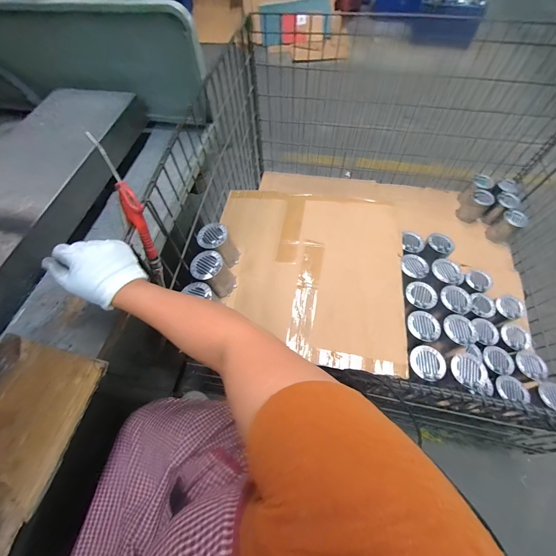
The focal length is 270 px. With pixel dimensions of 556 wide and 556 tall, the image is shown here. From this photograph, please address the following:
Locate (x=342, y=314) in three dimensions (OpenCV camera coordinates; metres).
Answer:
(0.177, 0.100, 0.745)

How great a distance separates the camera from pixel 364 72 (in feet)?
3.157

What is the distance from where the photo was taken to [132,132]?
749 mm

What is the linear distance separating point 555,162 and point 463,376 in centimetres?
93.2

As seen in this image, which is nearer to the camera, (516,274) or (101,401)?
(101,401)

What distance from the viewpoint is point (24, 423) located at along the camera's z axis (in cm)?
40.1

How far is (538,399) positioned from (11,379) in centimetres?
123.7

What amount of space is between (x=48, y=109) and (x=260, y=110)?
709 millimetres

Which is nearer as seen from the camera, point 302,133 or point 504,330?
point 504,330

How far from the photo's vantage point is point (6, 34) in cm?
60.9

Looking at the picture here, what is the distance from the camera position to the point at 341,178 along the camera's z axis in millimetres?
1329

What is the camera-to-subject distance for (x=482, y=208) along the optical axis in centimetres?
117.5

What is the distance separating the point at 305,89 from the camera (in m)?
1.037

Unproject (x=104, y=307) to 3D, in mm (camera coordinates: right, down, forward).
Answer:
(-248, 42, 386)

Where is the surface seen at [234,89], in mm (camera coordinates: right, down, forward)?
(-137, -592, 849)

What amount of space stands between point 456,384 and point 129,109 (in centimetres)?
112.6

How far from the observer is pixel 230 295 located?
776 mm

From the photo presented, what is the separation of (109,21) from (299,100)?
651mm

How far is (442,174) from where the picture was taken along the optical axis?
1198 mm

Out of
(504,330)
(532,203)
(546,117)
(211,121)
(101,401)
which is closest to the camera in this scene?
(101,401)

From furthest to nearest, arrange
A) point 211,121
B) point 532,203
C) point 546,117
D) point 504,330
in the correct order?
point 532,203, point 546,117, point 504,330, point 211,121

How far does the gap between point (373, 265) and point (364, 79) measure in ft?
2.313
